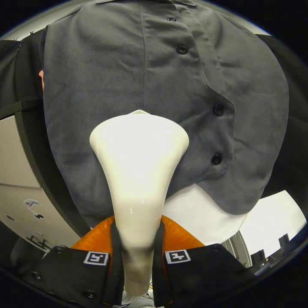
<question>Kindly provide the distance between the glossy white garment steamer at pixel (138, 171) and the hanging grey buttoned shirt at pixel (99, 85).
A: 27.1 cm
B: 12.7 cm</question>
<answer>B</answer>
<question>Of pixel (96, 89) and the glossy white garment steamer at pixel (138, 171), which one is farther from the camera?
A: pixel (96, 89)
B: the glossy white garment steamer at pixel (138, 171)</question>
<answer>A</answer>
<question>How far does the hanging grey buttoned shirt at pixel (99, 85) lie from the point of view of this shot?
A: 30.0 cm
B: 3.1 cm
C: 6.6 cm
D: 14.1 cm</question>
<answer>D</answer>
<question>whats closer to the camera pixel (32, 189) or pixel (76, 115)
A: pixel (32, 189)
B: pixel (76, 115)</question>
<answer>B</answer>
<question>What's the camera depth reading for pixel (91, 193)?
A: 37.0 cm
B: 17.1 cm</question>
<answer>B</answer>
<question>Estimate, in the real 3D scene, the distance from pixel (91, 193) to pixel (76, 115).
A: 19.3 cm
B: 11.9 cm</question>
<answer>B</answer>
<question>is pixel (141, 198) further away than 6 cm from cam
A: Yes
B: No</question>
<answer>A</answer>
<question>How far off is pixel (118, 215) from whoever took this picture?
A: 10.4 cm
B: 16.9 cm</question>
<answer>A</answer>
